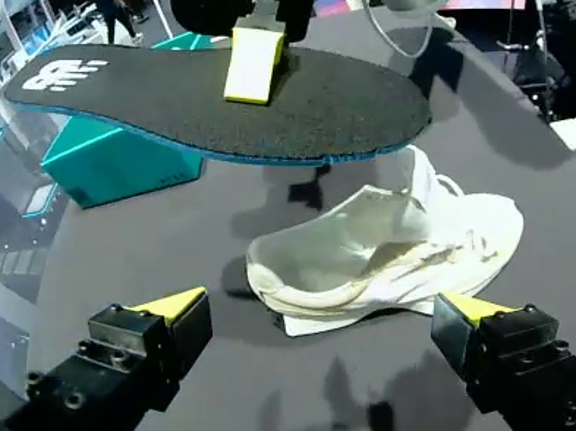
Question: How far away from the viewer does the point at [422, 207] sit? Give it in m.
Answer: ~0.20 m

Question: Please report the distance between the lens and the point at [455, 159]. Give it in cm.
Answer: ~39 cm

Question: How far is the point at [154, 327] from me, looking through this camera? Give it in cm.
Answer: ~7 cm

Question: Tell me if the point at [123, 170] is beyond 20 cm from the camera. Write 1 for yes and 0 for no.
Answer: 1

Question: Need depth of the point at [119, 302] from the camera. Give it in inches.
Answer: ~16 in

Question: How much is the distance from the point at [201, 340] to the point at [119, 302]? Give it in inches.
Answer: ~15 in

